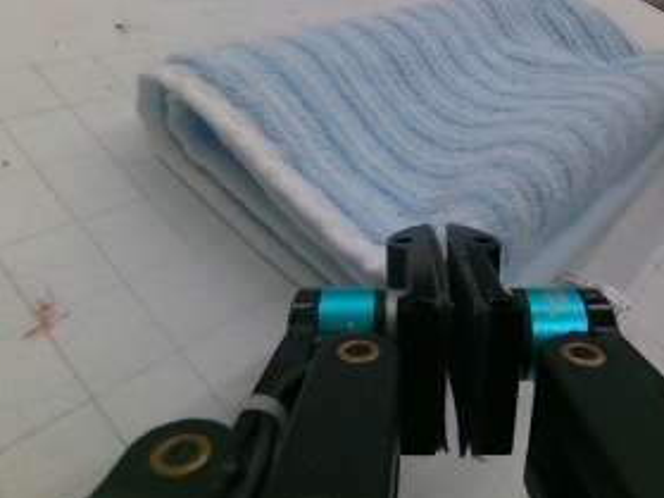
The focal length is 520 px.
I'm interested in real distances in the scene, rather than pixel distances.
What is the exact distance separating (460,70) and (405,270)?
151 mm

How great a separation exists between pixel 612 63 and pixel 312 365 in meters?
0.257

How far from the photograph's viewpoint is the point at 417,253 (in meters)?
0.093

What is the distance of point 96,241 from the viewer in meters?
0.140

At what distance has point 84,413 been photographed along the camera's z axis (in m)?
0.111

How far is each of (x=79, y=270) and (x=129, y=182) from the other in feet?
0.113

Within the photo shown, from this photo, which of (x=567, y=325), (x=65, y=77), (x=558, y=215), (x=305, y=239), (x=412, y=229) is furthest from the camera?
(x=65, y=77)

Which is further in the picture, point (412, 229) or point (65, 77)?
point (65, 77)

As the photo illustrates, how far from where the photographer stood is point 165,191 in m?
0.158

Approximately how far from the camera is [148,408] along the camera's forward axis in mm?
114

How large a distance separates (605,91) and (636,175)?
0.043 m

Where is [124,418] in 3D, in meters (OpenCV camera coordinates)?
(-0.042, 0.035, 0.112)

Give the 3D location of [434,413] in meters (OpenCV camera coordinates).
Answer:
(0.016, 0.025, 0.079)

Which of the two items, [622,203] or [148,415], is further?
[622,203]

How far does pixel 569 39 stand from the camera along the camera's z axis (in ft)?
0.827

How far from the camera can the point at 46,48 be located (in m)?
0.192

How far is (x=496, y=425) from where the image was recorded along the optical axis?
78 mm

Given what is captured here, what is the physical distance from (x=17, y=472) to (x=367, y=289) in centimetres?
7.4

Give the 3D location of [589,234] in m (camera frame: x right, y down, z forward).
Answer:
(0.098, -0.005, 0.188)

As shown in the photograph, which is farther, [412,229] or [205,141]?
[205,141]

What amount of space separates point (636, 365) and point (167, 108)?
13.6 cm

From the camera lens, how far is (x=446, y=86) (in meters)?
0.206

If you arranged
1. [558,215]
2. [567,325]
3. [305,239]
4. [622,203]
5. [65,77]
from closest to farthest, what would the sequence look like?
[567,325], [305,239], [558,215], [65,77], [622,203]
